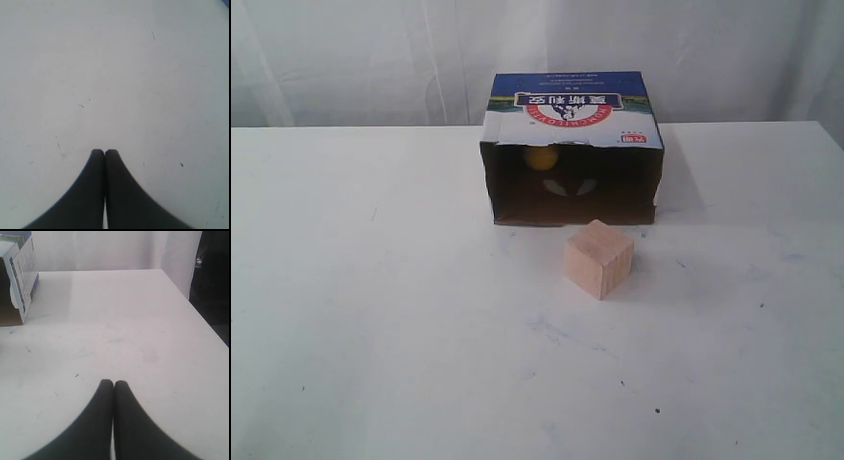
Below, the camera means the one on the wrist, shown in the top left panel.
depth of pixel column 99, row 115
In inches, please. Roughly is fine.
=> 12 inches
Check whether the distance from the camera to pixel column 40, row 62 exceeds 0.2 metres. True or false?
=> True
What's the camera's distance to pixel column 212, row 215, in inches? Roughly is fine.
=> 8 inches
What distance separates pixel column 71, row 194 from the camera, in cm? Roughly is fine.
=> 8 centimetres
